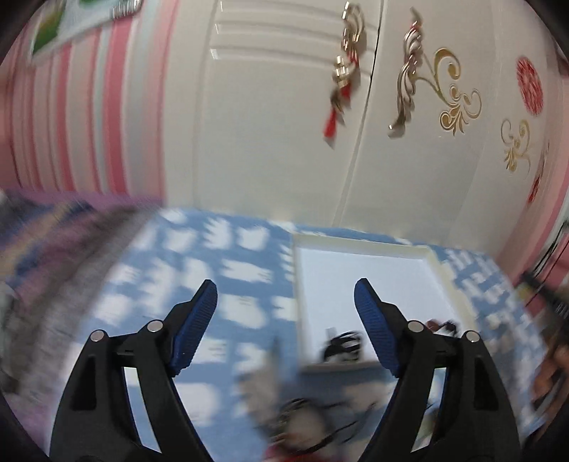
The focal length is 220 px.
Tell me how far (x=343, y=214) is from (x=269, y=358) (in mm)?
359

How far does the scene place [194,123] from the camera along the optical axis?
0.379 metres

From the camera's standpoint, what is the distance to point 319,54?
1.020ft

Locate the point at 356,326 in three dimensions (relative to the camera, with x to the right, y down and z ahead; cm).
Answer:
(10.4, 14.3, 28.1)

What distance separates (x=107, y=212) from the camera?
707 millimetres

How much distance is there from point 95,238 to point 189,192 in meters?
0.499

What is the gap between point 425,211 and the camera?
0.492m

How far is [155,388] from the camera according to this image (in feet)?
0.136

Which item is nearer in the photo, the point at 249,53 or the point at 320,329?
the point at 320,329

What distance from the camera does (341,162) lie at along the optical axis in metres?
0.430

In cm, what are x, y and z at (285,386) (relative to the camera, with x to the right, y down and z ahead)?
(0.1, 17.7, 19.6)

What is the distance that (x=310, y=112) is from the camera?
376 mm

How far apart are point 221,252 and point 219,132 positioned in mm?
234

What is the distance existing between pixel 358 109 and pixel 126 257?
19.82 inches

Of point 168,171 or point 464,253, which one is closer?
point 168,171

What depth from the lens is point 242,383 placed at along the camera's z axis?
190 millimetres

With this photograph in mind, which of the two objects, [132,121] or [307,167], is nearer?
[307,167]

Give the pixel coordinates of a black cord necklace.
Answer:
(341,346)
